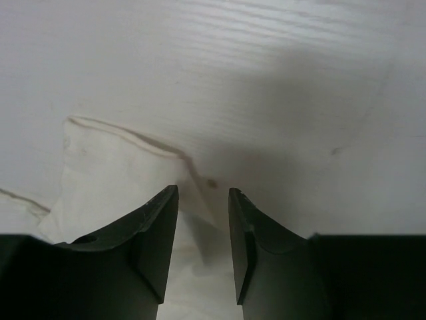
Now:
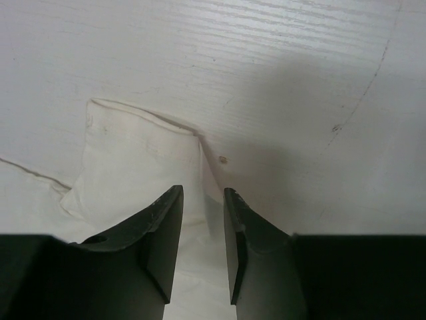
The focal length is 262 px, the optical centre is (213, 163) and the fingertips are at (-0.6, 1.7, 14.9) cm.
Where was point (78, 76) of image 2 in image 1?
[53, 92]
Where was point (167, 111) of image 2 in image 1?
[150, 131]
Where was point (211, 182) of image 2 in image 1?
[201, 206]
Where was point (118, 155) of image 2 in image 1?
[98, 178]
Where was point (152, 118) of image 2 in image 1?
[135, 138]
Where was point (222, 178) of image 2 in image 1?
[212, 202]
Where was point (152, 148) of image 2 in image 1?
[135, 171]
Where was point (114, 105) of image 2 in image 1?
[93, 124]
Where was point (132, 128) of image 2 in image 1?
[113, 149]
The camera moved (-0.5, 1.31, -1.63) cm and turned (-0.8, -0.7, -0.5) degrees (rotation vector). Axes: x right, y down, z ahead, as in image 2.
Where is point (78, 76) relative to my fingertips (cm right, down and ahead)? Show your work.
Match in image 1: (53, 92)
Lens distortion: small
Corrected for the turn = (53, 92) rotated by (0.8, 0.7, 0.5) degrees = (57, 87)
Disparity in x = 57 - 78 = -21 px
Pixels from centre = 57 - 213 = -156 px
Depth = (focal length * move right - pixels from centre * move ahead) / disparity = (262 * (-0.5) - (-156) * (-1.63)) / (-21) = (-131 - 254.28) / (-21) = -385.28 / (-21) = 18.3 cm
Right of the camera = (x - centre x) * depth / focal length = (78 - 213) * 18.3 / 262 = -9.4 cm
Down from the camera = (y - centre y) * depth / focal length = (76 - 163) * 18.3 / 262 = -6.1 cm
From the fingertips = (right, down, depth) - fingertips = (-9.4, -6.1, 18.3) - (-0.6, 1.7, 14.9) = (-8.8, -7.8, 3.4) cm
Would closing now pinch that exact spot? no
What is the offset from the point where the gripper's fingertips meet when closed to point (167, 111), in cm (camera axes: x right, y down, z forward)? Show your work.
Match in image 1: (150, 131)
Lens distortion: small
Corrected for the turn = (150, 131) rotated by (0.8, 0.7, 0.5) degrees = (154, 127)
Disparity in y = 127 - 111 = 16 px
Pixels from centre = 127 - 163 = -36 px
Depth = (focal length * move down - pixels from centre * move ahead) / disparity = (262 * 1.31 - (-36) * (-1.63)) / 16 = (343.22 - 58.68) / 16 = 284.54 / 16 = 17.8 cm
Right of the camera = (x - centre x) * depth / focal length = (167 - 213) * 17.8 / 262 = -3.1 cm
Down from the camera = (y - centre y) * depth / focal length = (111 - 163) * 17.8 / 262 = -3.5 cm
From the fingertips = (right, down, depth) - fingertips = (-3.1, -3.5, 17.8) - (-0.6, 1.7, 14.9) = (-2.5, -5.2, 2.9) cm
Would closing now pinch that exact spot? no
